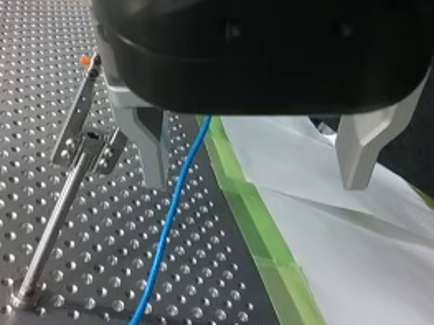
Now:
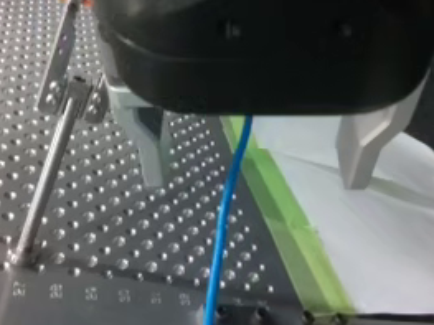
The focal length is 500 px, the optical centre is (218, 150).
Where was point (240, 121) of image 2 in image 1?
[227, 155]
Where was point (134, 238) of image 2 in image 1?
[129, 278]
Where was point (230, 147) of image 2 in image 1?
[218, 182]
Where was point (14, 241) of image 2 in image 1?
[16, 284]
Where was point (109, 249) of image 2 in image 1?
[106, 290]
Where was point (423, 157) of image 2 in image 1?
[398, 189]
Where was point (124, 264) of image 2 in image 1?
[120, 306]
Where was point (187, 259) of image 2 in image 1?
[179, 299]
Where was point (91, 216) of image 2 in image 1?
[88, 257]
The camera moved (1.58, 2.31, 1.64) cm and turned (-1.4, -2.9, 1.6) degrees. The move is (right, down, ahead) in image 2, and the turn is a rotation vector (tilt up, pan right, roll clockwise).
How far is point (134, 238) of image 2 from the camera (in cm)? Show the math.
In image 1: (129, 278)
Lens distortion: small
With the camera's turn undone = (129, 278) rotated by (1.4, 2.9, -1.6) degrees = (159, 266)
Parallax in y = 266 - 238 = 28 px
Pixels from centre = 266 - 150 = 116 px
Depth = (focal length * move down - pixels from centre * move ahead) / parallax = (500 * 2.31 - 116 * 1.64) / 28 = (1155 - 190.24) / 28 = 964.76 / 28 = 34.5 cm
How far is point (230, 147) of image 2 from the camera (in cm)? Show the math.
In image 1: (218, 182)
Lens distortion: small
With the camera's turn undone = (218, 182) rotated by (1.4, 2.9, -1.6) degrees = (244, 169)
Parallax in y = 169 - 147 = 22 px
Pixels from centre = 169 - 150 = 19 px
Depth = (focal length * move down - pixels from centre * move ahead) / parallax = (500 * 2.31 - 19 * 1.64) / 22 = (1155 - 31.16) / 22 = 1123.84 / 22 = 51.1 cm
